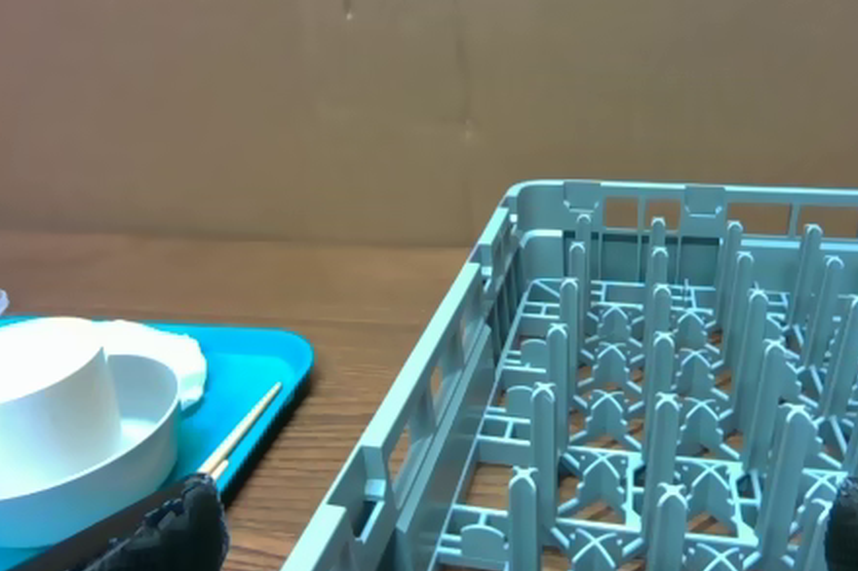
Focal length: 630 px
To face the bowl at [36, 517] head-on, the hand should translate 22.4cm to the left and 14.8cm down.
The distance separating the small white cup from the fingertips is 28.8cm.
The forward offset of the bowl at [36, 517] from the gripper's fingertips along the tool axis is 14.2cm.
